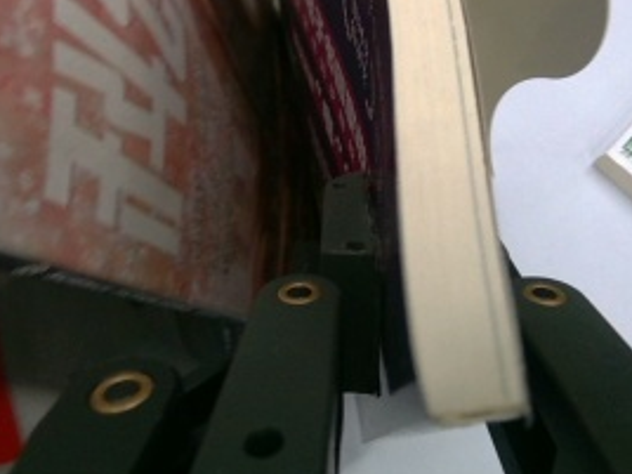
**Question:** Now determine: the spot at column 562, row 175 or the spot at column 237, row 312, which is farther from the camera?
[a] the spot at column 562, row 175
[b] the spot at column 237, row 312
**Answer:** [a]

**Question:** Now determine: the spot at column 170, row 192 or the spot at column 74, row 277, which is farther from the camera?
[a] the spot at column 170, row 192
[b] the spot at column 74, row 277
**Answer:** [a]

**Question:** Now determine: the spot at column 227, row 156 or the spot at column 130, row 244, which is farther from the camera?
[a] the spot at column 227, row 156
[b] the spot at column 130, row 244
**Answer:** [a]

**Question:** Estimate how far from the lens the spot at column 123, row 76 is.
[a] 10 cm
[b] 7 cm
**Answer:** [a]

**Question:** how far the spot at column 170, row 192 from the spot at column 74, row 277
[a] 34 cm
[b] 8 cm
[c] 4 cm
[d] 16 cm
**Answer:** [c]

